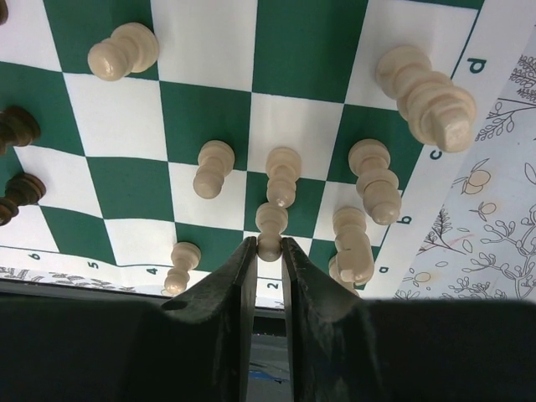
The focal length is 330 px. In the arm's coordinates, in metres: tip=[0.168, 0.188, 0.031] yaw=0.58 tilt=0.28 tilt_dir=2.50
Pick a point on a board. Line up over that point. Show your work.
Board: at (261, 75)
Where the gripper would land: (267, 247)
Offset right in the picture ≈ -0.004 m
Offset up in the picture ≈ 0.069 m
Picture right, in the arm's axes = (cos(yaw), sin(yaw)) = (cos(0.58), sin(0.58)) = (0.836, 0.548)
Picture up, in the arm's axes = (-sin(yaw), cos(yaw)) = (-0.548, 0.836)
Move = offset right × picture right + offset up × picture up = -0.004 × (0.836, 0.548) + 0.069 × (-0.548, 0.836) = (-0.041, 0.055) m
Goal = tip + move = (0.168, 0.188) + (-0.041, 0.055) = (0.127, 0.243) m
Distance to move = √((-0.041)² + 0.055²) = 0.069 m
Lined up before the move (within 0.02 m)? 0.069 ≥ 0.02, so no
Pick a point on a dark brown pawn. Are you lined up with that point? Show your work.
Dark brown pawn: at (25, 188)
Where the gripper would land: (267, 247)
Offset right in the picture ≈ -0.119 m
Offset up in the picture ≈ 0.018 m
Picture right, in the arm's axes = (cos(yaw), sin(yaw)) = (cos(0.58), sin(0.58)) = (0.836, 0.548)
Picture up, in the arm's axes = (-sin(yaw), cos(yaw)) = (-0.548, 0.836)
Move = offset right × picture right + offset up × picture up = -0.119 × (0.836, 0.548) + 0.018 × (-0.548, 0.836) = (-0.109, -0.050) m
Goal = tip + move = (0.168, 0.188) + (-0.109, -0.050) = (0.059, 0.138) m
Distance to move = √((-0.109)² + (-0.050)²) = 0.120 m
Lined up (within 0.02 m)? 0.120 ≥ 0.02, so no
